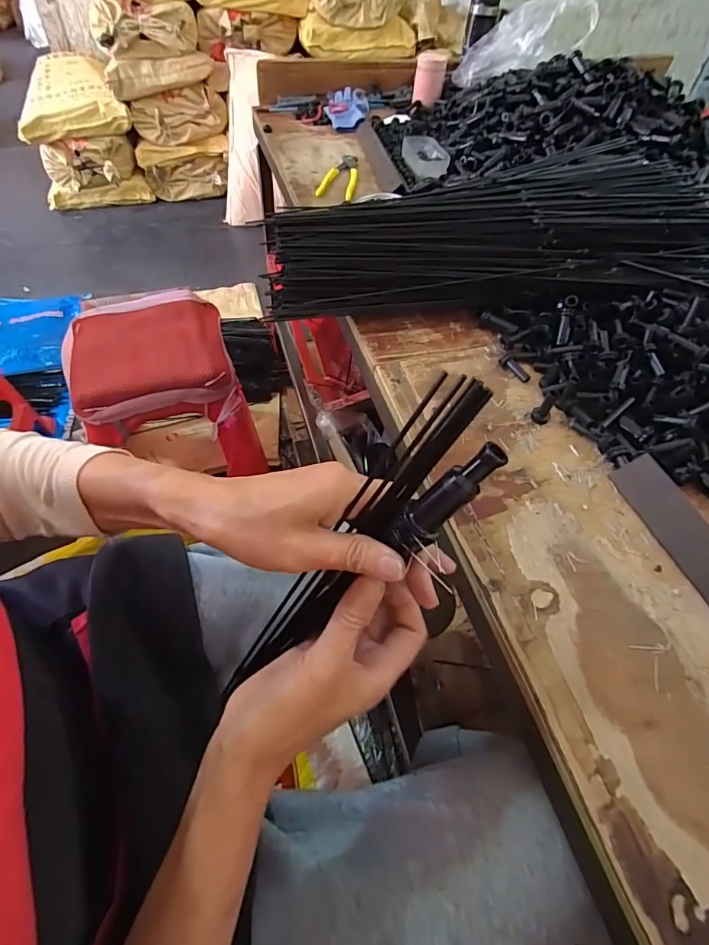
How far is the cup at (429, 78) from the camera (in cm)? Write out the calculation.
Edge pixels: (433, 49), (425, 107)
True size: about 13.1 cm
Size in the image = sqrt((433 - 425)^2 + (107 - 49)^2) = 59 px
Focal length: about 470 px
Depth = focal length * true size / size in the image = 470 * 13.1 / 59 = 104.4 cm
